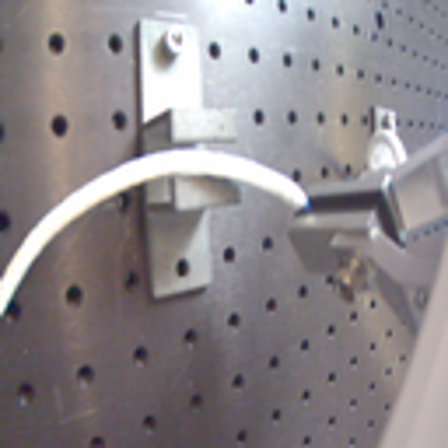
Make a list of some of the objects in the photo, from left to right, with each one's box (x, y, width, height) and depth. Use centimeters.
1. metal pegboard: [0, 0, 448, 448]; 18.8 cm
2. metal bracket: [140, 21, 102, 277]; 12.4 cm
3. silver screw: [164, 24, 22, 36]; 14.7 cm
4. metal bracket: [371, 105, 25, 28]; 25.2 cm

